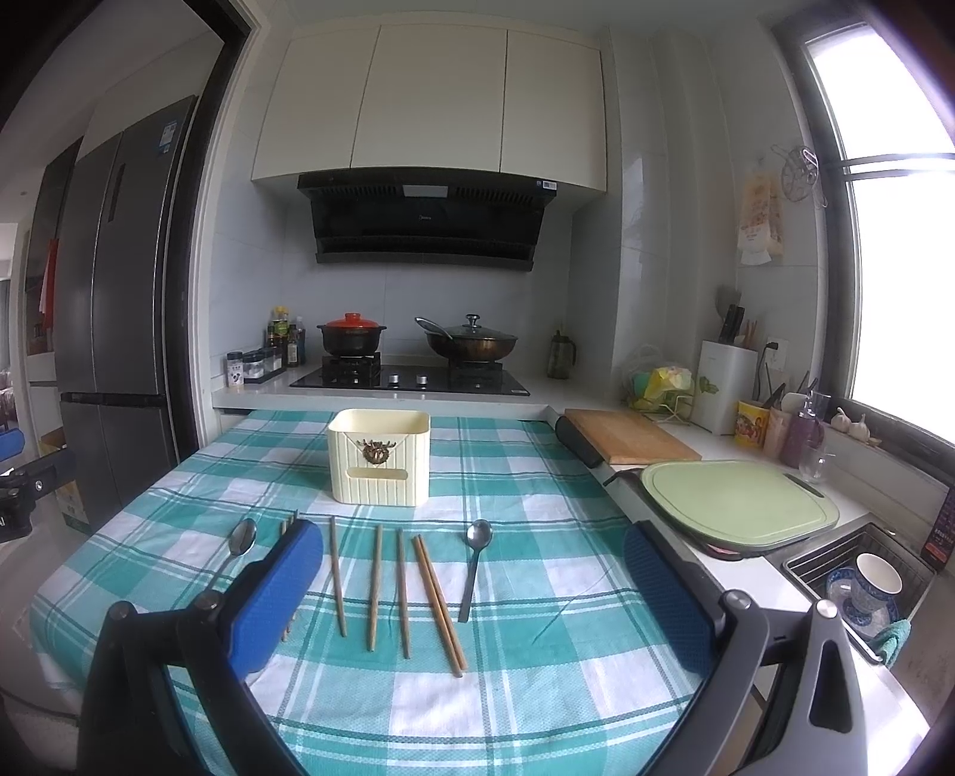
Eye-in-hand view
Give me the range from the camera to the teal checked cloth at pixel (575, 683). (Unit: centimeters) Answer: The teal checked cloth at pixel (575, 683) sits about 26.5 centimeters away.
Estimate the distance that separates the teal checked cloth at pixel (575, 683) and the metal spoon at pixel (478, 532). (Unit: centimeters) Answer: It's about 25.8 centimeters.
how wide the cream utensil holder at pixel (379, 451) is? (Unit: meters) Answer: I'd say 0.157 meters.
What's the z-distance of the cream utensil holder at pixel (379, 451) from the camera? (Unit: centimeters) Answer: It's about 54.0 centimeters away.
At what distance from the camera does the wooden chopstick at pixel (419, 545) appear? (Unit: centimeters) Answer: About 46.9 centimeters.
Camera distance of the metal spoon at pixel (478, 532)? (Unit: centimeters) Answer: 49.2 centimeters, roughly.
